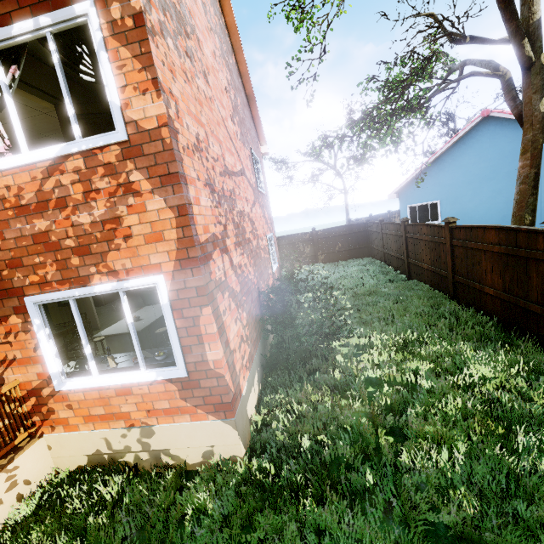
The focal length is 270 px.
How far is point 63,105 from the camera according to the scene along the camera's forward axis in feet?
15.4

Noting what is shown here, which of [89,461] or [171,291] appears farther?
[89,461]

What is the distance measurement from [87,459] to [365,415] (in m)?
4.34

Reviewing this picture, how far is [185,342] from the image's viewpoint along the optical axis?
3557mm

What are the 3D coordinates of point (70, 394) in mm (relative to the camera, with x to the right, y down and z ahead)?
(-2887, 1764, 3906)

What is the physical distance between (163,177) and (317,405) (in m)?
4.31

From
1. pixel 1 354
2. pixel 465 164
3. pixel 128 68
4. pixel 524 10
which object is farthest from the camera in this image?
pixel 465 164

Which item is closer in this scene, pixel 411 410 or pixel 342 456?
pixel 342 456

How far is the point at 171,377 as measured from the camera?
3.65m

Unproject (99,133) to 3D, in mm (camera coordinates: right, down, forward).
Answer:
(-3128, -2513, 4918)

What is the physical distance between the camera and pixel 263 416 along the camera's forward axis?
477 cm

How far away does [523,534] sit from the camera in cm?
244

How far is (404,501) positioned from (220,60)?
28.7 feet

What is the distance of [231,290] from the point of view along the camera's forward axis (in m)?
4.49

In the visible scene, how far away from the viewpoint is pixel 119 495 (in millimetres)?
3531

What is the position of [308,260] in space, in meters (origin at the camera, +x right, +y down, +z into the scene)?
(2.44, -0.76, 17.94)

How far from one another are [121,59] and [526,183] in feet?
31.2

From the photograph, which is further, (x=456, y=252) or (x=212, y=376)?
(x=456, y=252)

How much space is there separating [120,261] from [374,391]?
15.2 feet

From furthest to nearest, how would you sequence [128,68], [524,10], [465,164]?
[465,164] > [524,10] > [128,68]

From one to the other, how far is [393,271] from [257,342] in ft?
30.5

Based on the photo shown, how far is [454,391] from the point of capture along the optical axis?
15.0 ft

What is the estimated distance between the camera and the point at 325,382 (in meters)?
5.28
